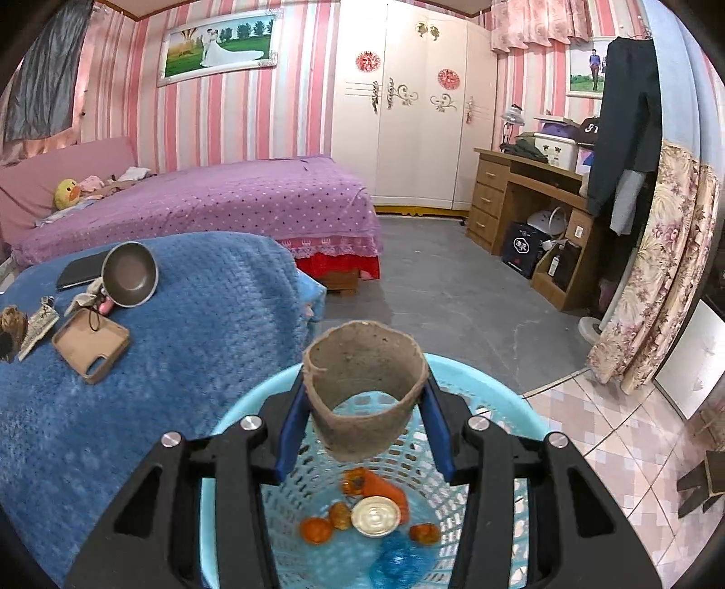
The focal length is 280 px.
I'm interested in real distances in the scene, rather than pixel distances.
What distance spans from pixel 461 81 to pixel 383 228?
5.462ft

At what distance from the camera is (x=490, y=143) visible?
2259mm

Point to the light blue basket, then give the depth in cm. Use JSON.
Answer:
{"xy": [520, 410], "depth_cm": 18.2}

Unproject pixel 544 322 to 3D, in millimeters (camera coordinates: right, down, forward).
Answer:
(889, 124, 1157)

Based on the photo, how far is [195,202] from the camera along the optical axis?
86.5 centimetres

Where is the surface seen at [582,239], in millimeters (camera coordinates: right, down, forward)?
(1108, -293, 1064)

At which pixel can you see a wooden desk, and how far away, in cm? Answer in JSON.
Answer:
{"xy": [520, 204], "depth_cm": 163.9}

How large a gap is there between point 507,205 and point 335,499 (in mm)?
1917

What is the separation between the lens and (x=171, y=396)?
170 mm

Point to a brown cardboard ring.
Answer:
[364, 399]

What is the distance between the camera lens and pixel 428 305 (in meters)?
1.237

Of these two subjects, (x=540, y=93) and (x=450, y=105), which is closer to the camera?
(x=540, y=93)

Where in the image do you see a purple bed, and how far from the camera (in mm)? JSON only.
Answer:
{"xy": [204, 200], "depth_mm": 874}

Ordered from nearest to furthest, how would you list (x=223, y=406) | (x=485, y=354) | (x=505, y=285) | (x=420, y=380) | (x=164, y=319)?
1. (x=420, y=380)
2. (x=223, y=406)
3. (x=164, y=319)
4. (x=485, y=354)
5. (x=505, y=285)

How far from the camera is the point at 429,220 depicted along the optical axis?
95.49 inches

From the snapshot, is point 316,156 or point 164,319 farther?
point 316,156

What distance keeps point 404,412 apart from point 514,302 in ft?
4.705

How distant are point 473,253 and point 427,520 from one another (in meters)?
1.811

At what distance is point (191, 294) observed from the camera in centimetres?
27.8

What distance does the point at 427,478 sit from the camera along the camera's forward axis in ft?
0.923

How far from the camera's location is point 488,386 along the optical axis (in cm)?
20.5
